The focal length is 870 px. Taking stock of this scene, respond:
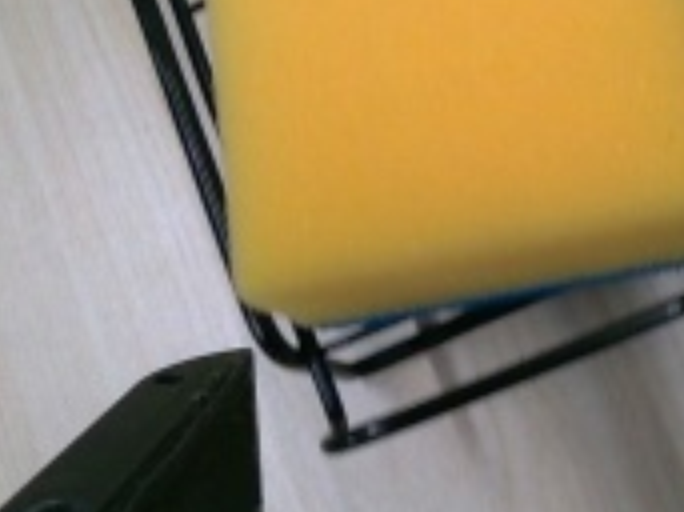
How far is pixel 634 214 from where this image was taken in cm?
10.2

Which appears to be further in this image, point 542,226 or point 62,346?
point 62,346

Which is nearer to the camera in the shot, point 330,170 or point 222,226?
point 330,170

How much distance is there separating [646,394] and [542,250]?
7.5cm

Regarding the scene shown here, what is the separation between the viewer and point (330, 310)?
0.361 ft

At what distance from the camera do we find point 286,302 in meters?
0.108

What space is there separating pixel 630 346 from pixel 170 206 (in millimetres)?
106

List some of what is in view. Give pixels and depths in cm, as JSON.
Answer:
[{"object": "sponge", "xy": [462, 66], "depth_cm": 10.9}]

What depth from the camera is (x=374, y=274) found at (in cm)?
10.7

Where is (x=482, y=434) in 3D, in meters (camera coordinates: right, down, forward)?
(0.029, 0.036, 0.173)

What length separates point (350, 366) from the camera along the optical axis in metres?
0.184

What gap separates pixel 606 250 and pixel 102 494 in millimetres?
65

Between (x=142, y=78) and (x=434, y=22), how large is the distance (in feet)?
0.389

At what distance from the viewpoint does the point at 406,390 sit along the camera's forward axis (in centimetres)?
17.9

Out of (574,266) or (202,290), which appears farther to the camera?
(202,290)

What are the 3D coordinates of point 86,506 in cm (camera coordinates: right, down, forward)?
(-1.9, 1.9, 6.8)

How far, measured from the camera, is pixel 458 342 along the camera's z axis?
0.583ft

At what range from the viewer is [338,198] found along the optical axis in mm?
108
